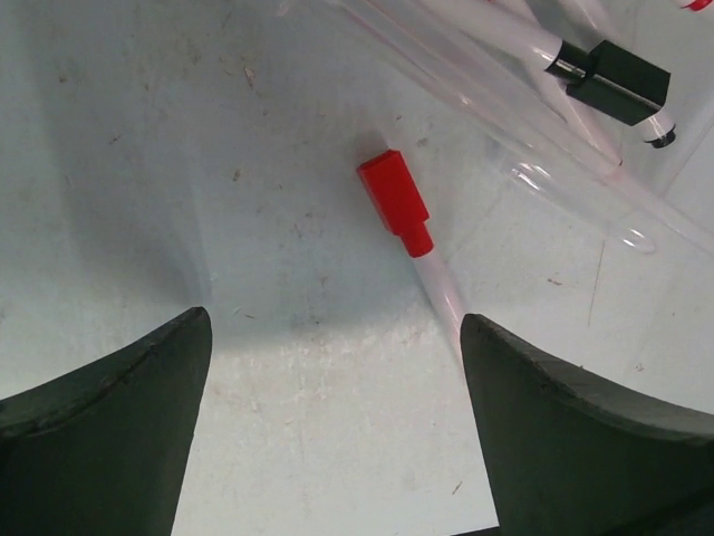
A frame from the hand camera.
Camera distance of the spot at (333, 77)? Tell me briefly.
Approximately 0.145 meters.
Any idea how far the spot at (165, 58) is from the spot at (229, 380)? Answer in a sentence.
It's about 0.104 meters.
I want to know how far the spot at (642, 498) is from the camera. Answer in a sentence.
I'd estimate 0.063 meters.
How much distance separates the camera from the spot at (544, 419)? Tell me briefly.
Roughly 0.091 meters from the viewpoint.
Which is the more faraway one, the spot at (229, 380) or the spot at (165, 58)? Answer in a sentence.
I'd go with the spot at (229, 380).
